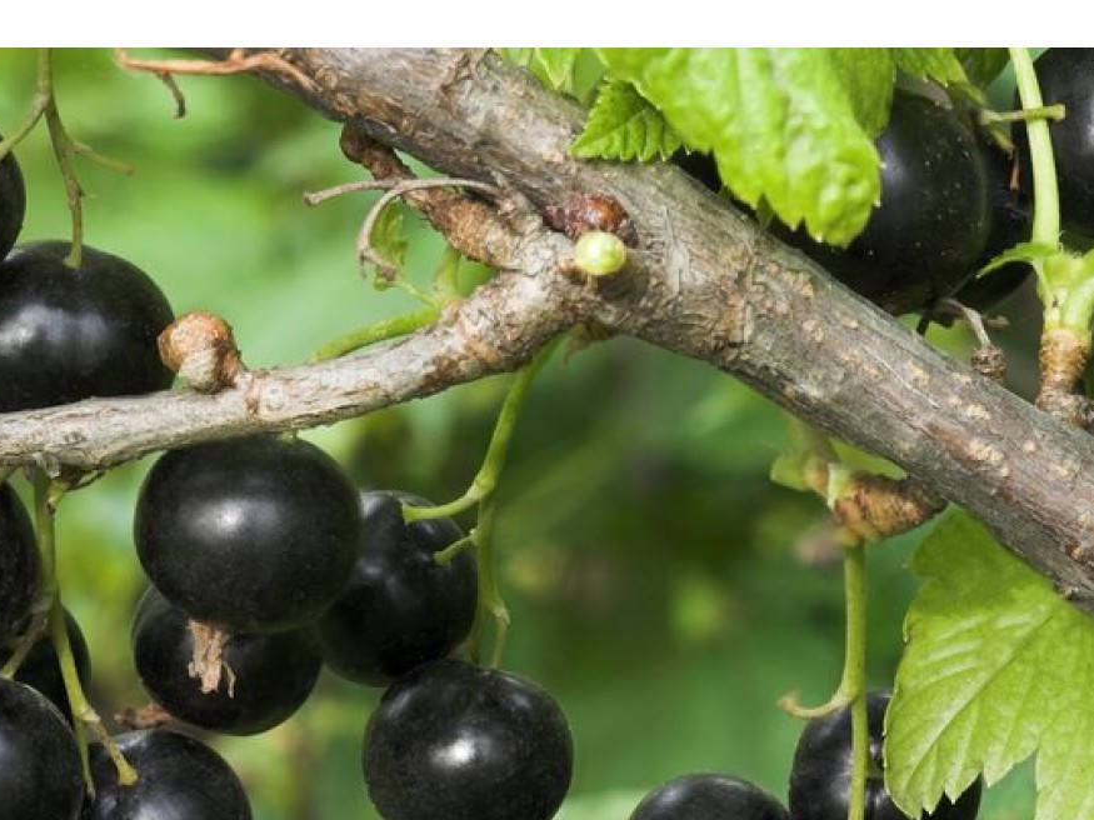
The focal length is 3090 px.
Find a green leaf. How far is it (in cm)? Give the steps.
Location: (778, 123)
Edges: (603, 50), (877, 168)
Apparent size = sqrt((877 - 603)^2 + (168 - 50)^2) = 298 px
True size: about 1.4 cm
Depth = focal length * true size / apparent size = 3090 * 1.4 / 298 = 14.5 cm
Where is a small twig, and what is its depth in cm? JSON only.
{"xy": [218, 66], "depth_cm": 15.1}
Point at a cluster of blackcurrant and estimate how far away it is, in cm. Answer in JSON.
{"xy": [196, 621], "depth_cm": 16.1}
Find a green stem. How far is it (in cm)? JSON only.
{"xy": [855, 733], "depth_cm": 16.6}
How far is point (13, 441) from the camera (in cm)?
15.0
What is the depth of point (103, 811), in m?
0.166
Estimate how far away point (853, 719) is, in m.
0.167
